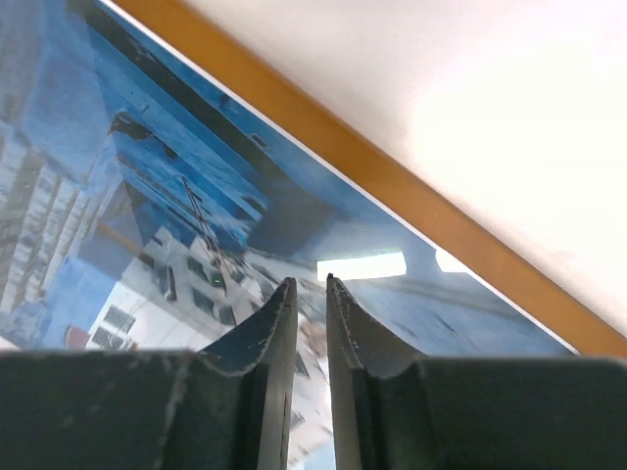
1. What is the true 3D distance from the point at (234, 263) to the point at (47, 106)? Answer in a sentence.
The estimated distance from the point at (47, 106) to the point at (234, 263) is 15.2 cm.
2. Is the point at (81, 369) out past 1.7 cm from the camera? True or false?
True
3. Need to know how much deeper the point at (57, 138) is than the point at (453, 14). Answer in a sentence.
Along the optical axis, the point at (57, 138) is offset behind the point at (453, 14) by 6.3 cm.
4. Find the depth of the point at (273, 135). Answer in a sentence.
Relative to the camera, the point at (273, 135) sits at a depth of 21.5 cm.
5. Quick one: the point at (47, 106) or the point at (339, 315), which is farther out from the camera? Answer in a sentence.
Of the pair the point at (339, 315) and the point at (47, 106), the one farther out is the point at (47, 106).
